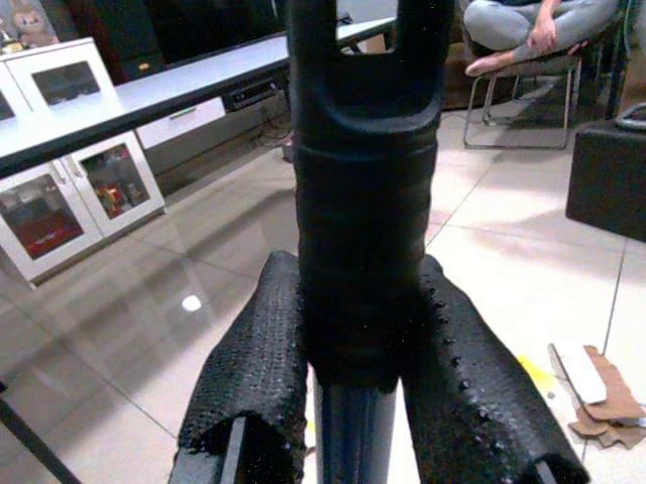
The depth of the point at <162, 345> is 120.3 centimeters.
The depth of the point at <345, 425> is 9.0 centimeters.
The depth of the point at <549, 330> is 97.0 centimeters.
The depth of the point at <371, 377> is 8.0 centimeters.
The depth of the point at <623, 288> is 103.2 centimeters.
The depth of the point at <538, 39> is 161.9 centimeters.
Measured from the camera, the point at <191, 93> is 85.8 centimeters away.
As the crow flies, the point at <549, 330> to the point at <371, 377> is 105.4 centimeters.
